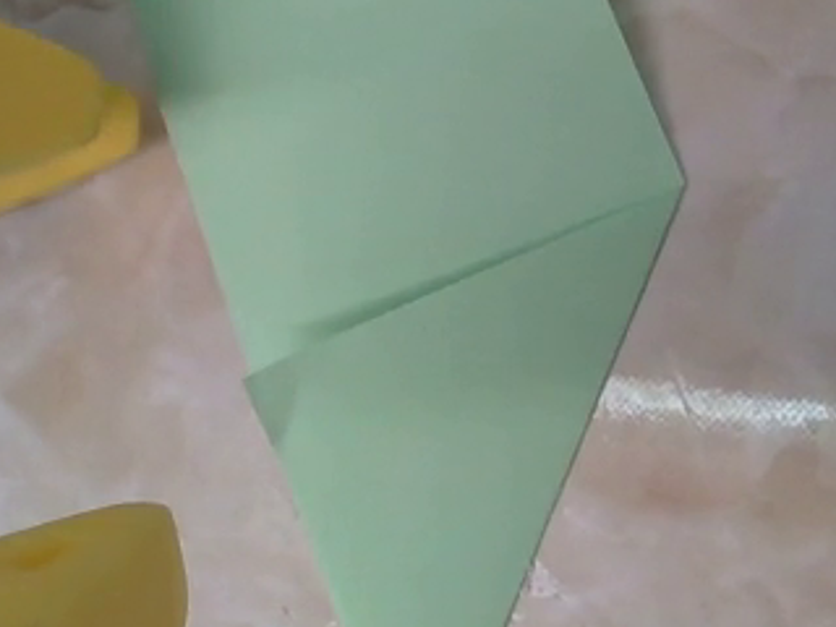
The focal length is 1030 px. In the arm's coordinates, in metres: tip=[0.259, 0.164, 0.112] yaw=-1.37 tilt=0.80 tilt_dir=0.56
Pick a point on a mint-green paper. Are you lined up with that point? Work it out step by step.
Mint-green paper: at (429, 168)
Going straight down, the gripper lands at: (737, 512)
Error right in the image ≈ -0.061 m
Error up in the image ≈ 0.070 m
Image right, in the arm's axes = (cos(yaw), sin(yaw)) = (cos(-1.37), sin(-1.37)) = (0.199, -0.980)
Image up, in the arm's axes = (-sin(yaw), cos(yaw)) = (0.980, 0.199)
Move = error right × image right + error up × image up = -0.061 × (0.199, -0.980) + 0.070 × (0.980, 0.199) = (0.056, 0.074) m
Goal = tip + move = (0.259, 0.164) + (0.056, 0.074) = (0.315, 0.238) m
Length of the move = √(0.056² + 0.074²) = 0.093 m
Lined up (within 0.02 m)? 0.093 ≥ 0.02, so no
